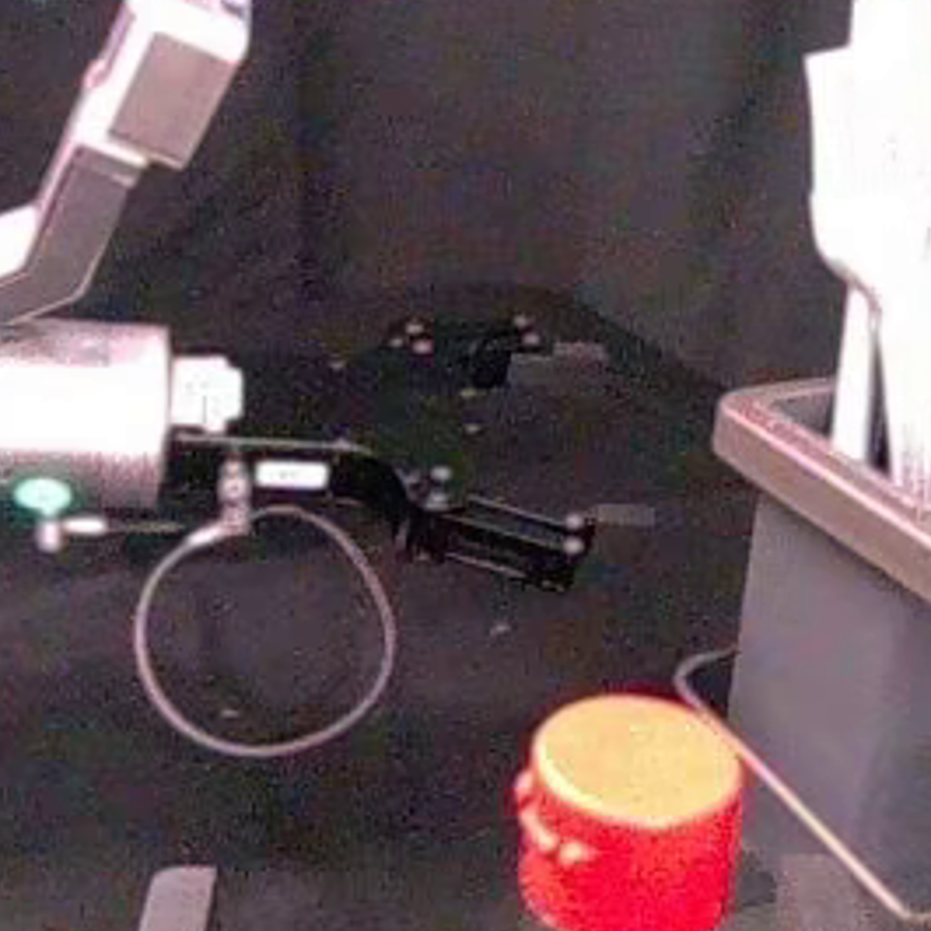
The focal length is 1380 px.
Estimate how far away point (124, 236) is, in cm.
83.0
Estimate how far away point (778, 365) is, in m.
0.980
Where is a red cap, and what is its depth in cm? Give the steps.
Position in the image: (628, 796)
Edges: (523, 827), (736, 827)
Span in pixels = 736 - 523 = 213 px
Actual span ≈ 2.8 cm
Distance = focal length × actual span / span in pixels = 1380 × 2.8 / 213 = 18.1 cm
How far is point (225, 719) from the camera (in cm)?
47.8
